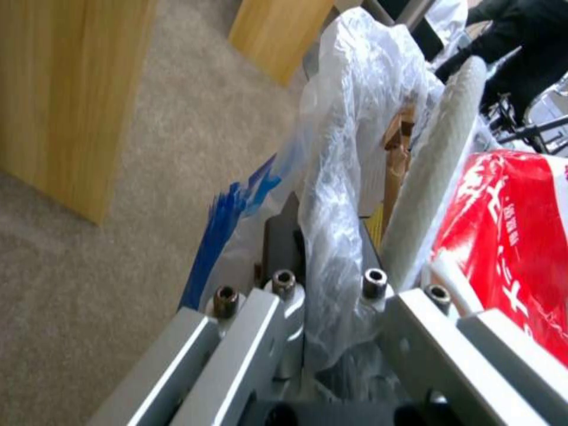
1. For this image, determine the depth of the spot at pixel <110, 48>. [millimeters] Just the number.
312
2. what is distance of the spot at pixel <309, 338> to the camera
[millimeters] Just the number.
92
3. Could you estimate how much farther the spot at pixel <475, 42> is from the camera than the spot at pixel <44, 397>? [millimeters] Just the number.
1512
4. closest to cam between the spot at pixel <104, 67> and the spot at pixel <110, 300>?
spot at pixel <104, 67>
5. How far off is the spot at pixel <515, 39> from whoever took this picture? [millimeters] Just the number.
1778
